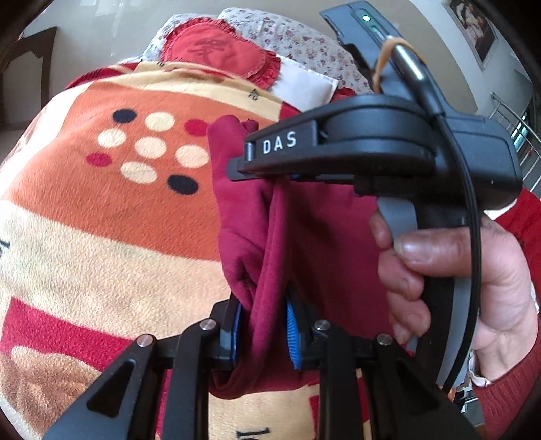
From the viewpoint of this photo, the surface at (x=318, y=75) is 65.7 centimeters away.
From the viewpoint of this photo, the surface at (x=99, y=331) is 10.2 centimeters away.
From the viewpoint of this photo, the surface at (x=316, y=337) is 7.3 centimeters away.
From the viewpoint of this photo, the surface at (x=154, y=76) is 23.8 centimeters away.
